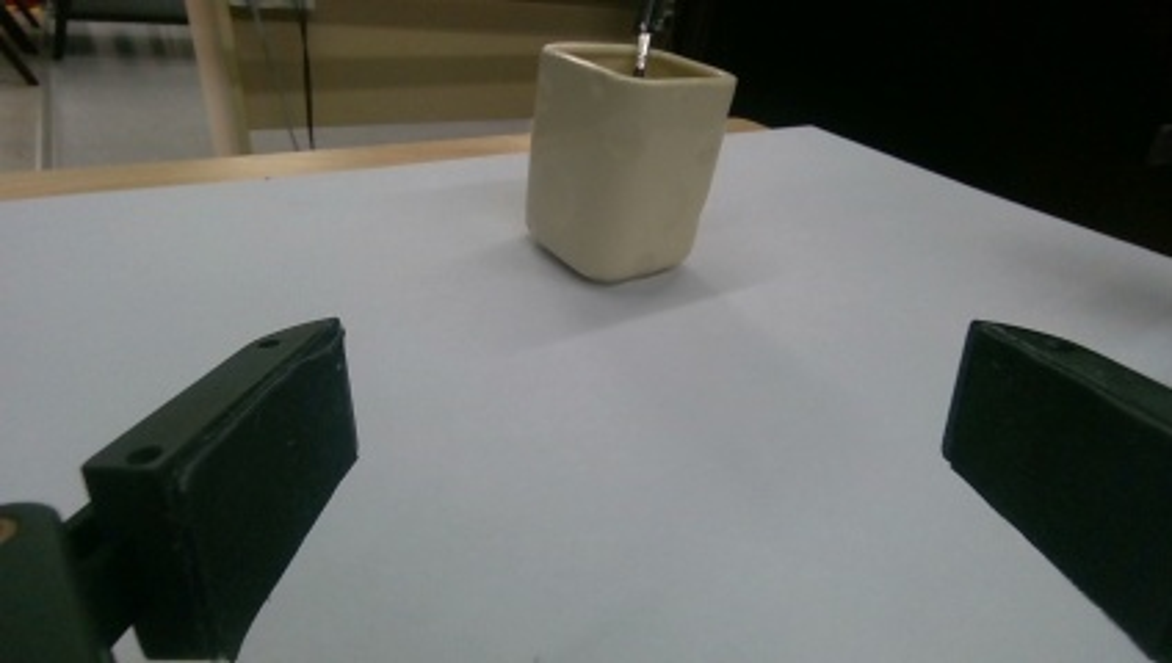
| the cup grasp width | 10 centimeters |
